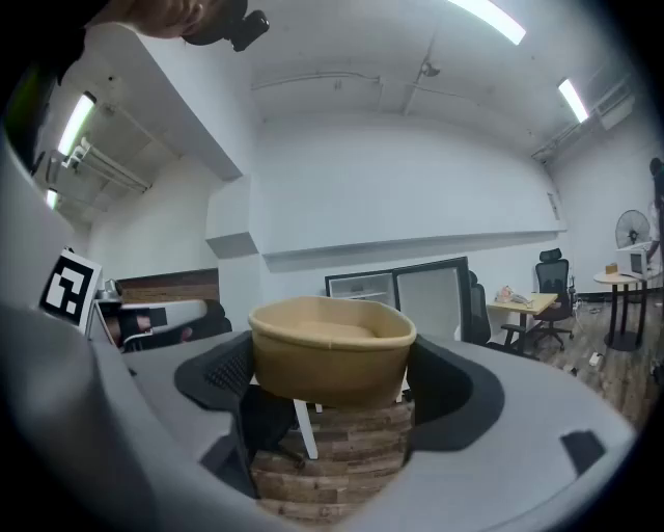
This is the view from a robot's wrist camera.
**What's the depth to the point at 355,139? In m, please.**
About 1.350 m

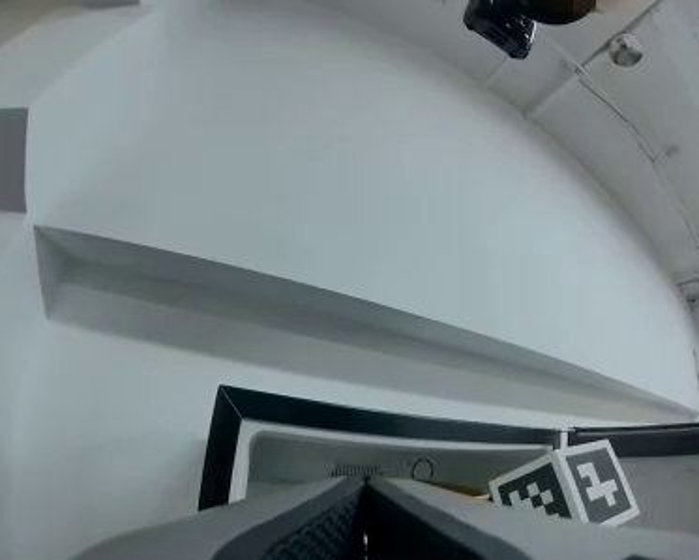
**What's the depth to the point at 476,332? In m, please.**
About 0.666 m

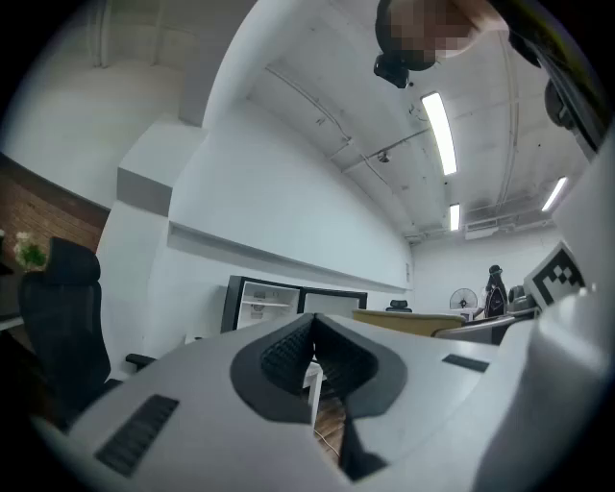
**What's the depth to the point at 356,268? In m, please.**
About 1.930 m

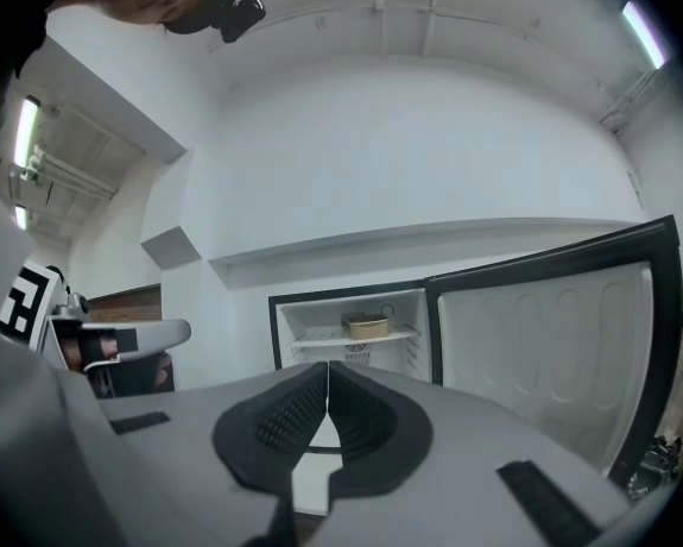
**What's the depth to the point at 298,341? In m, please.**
About 0.491 m

